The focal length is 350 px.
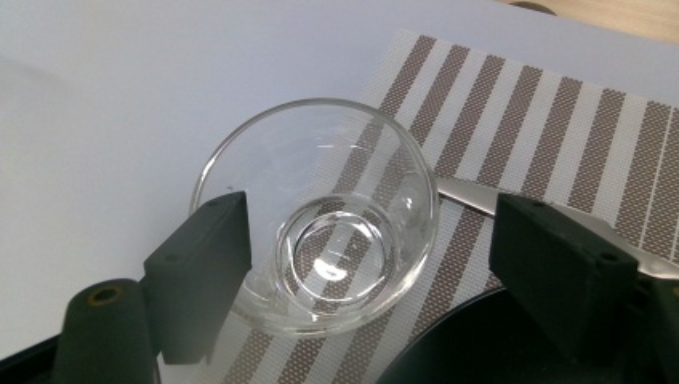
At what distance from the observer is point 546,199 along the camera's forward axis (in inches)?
7.02

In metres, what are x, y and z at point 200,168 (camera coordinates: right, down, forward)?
(-0.083, -0.015, 0.209)

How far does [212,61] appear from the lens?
0.241m

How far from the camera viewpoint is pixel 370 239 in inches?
7.06

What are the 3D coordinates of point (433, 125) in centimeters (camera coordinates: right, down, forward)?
(5.5, -3.9, 20.2)

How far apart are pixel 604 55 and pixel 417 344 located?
20.7 centimetres

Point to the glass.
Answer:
(316, 220)

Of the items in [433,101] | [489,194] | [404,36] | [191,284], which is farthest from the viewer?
[404,36]

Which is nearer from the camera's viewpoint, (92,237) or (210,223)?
(210,223)

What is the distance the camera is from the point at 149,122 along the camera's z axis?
0.227 meters

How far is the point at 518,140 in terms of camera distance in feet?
0.633

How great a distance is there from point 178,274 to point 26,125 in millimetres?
260

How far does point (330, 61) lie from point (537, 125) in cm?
13.2

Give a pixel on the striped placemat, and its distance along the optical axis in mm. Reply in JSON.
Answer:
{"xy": [561, 127], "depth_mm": 193}

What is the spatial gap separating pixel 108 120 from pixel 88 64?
59 millimetres

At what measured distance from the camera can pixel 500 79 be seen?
0.210 metres

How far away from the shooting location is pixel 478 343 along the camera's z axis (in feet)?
0.452

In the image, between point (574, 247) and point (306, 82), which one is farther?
point (306, 82)

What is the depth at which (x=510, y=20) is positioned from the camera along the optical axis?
0.744ft
